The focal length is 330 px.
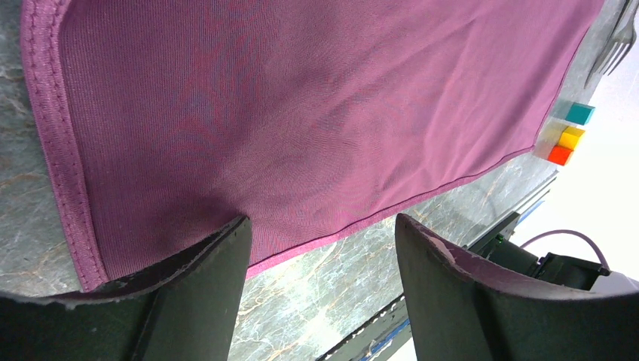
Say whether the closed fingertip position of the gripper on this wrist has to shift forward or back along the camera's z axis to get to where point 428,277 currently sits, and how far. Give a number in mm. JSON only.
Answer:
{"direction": "back", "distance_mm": 50}

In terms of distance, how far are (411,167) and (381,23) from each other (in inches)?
4.22

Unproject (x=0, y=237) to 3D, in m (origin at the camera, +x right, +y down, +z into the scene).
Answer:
(-0.093, 0.016, 0.092)

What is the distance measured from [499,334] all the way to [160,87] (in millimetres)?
111

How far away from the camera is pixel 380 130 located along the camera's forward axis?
0.624 ft

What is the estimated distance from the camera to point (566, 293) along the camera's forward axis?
61 mm

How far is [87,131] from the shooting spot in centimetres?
9.5

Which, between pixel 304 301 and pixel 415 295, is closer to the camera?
pixel 415 295

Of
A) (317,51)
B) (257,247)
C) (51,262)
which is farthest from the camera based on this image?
(257,247)

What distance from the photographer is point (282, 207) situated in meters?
0.16

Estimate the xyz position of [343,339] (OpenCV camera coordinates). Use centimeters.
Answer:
(1.7, 14.3, 29.3)

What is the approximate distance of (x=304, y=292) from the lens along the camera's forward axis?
0.21m

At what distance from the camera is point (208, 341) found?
9.6cm

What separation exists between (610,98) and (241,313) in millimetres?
697

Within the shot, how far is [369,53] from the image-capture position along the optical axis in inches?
6.18

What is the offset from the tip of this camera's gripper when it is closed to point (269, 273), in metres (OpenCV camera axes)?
(-0.029, 0.032, 0.031)

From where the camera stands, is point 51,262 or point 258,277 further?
point 258,277

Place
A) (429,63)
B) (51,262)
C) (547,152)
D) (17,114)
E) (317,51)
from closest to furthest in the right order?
(17,114)
(51,262)
(317,51)
(429,63)
(547,152)

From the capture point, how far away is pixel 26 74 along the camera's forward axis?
3.18 inches

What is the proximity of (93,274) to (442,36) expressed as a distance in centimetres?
20.7

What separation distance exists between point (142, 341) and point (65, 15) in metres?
0.08

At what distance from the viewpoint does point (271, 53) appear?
123 millimetres

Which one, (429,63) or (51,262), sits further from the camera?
(429,63)

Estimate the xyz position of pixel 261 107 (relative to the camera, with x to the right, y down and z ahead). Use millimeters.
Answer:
(-25, -30, 131)

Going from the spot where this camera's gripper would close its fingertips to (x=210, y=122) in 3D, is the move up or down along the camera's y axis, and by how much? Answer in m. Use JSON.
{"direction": "up", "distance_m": 0.040}

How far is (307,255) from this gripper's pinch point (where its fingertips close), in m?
0.06
